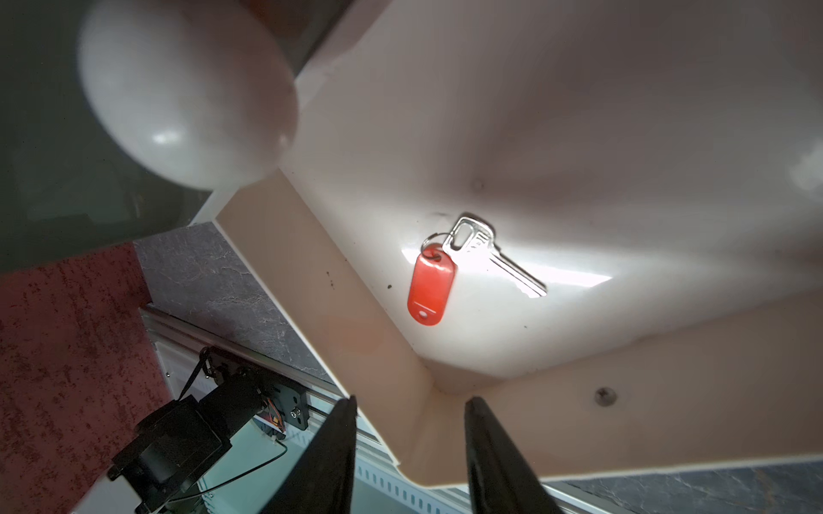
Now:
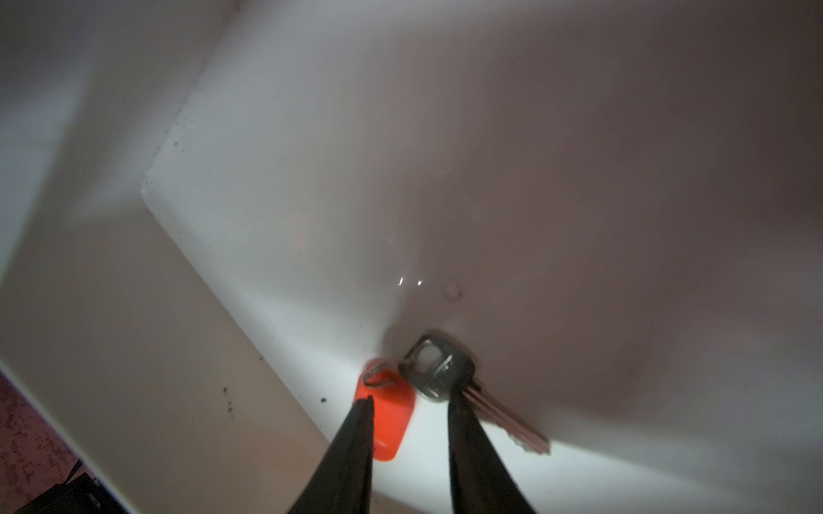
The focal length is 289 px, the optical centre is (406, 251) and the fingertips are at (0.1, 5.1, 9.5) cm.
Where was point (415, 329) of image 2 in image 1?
[454, 214]
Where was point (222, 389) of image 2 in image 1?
[325, 272]
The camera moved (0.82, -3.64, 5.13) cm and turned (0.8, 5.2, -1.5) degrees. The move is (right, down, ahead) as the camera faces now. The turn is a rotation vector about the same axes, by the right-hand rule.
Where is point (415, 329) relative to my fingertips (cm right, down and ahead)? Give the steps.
Same point in image 1: (454, 214)
Lens distortion: small, but non-square pixels can throw off triangulation
Estimated depth ≈ 9.0 cm
Right of the camera = (x - centre x) × depth / focal length = (415 - 406) × 9.0 / 289 = 0.3 cm
Down from the camera = (y - centre y) × depth / focal length = (329 - 251) × 9.0 / 289 = 2.4 cm
From the fingertips = (right, down, depth) - fingertips = (0.3, 2.4, 9.0) - (0.1, 5.1, 9.5) = (0.2, -2.7, -0.5) cm
Between the fingers? no
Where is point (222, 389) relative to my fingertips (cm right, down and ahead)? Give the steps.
Same point in image 1: (325, 272)
Lens distortion: small
Corrected for the turn = (325, 272) rotated by (-0.8, -5.2, 1.5) degrees = (295, 274)
Parallax in y = 274 - 389 = -115 px
Pixels from centre = 274 - 251 = 23 px
Depth = (focal length × move down - pixels from centre × move ahead) / parallax = (289 × (-3.64) - 23 × 5.13) / (-115) = (-1051.96 - 117.99) / (-115) = -1169.95 / (-115) = 10.2 cm
Right of the camera ≈ -6.5 cm
Down from the camera ≈ 4.6 cm
From the fingertips = (right, down, depth) - fingertips = (-6.5, 4.6, 10.2) - (0.1, 5.1, 9.5) = (-6.6, -0.5, 0.7) cm
Between the fingers? no
